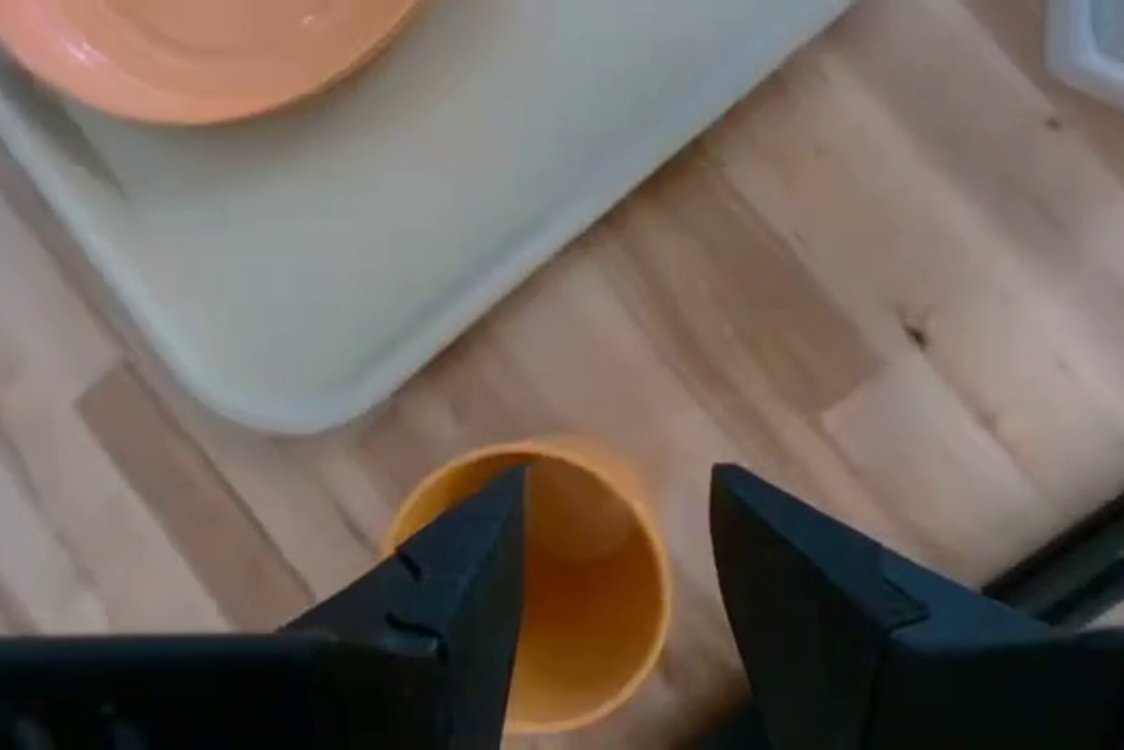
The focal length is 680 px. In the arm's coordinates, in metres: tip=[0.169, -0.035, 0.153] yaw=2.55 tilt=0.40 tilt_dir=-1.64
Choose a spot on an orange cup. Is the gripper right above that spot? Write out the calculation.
Orange cup: pixel (598, 569)
Where the gripper would land: (673, 415)
Offset right in the picture ~ -0.028 m
Offset up in the picture ~ -0.062 m
Picture right, in the arm's axes = (cos(yaw), sin(yaw)) = (cos(2.55), sin(2.55)) = (-0.830, 0.558)
Picture up, in the arm's axes = (-sin(yaw), cos(yaw)) = (-0.558, -0.830)
Move = offset right * picture right + offset up * picture up = -0.028 * (-0.830, 0.558) + (-0.062) * (-0.558, -0.830) = (0.058, 0.036) m
Target = tip + move = (0.169, -0.035) + (0.058, 0.036) = (0.227, 0.001) m
Distance to move = sqrt(0.058**2 + 0.036**2) = 0.068 m
Lined up (within 0.02 m)? 0.068 >= 0.02, so no
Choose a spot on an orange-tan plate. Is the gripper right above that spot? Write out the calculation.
Orange-tan plate: pixel (167, 61)
Where the gripper would land: (673, 415)
Offset right in the picture ~ -0.221 m
Offset up in the picture ~ 0.153 m
Picture right, in the arm's axes = (cos(yaw), sin(yaw)) = (cos(2.55), sin(2.55)) = (-0.830, 0.558)
Picture up, in the arm's axes = (-sin(yaw), cos(yaw)) = (-0.558, -0.830)
Move = offset right * picture right + offset up * picture up = -0.221 * (-0.830, 0.558) + 0.153 * (-0.558, -0.830) = (0.098, -0.250) m
Target = tip + move = (0.169, -0.035) + (0.098, -0.250) = (0.267, -0.285) m
Distance to move = sqrt(0.098**2 + (-0.250)**2) = 0.269 m
Lined up (within 0.02 m)? 0.269 >= 0.02, so no
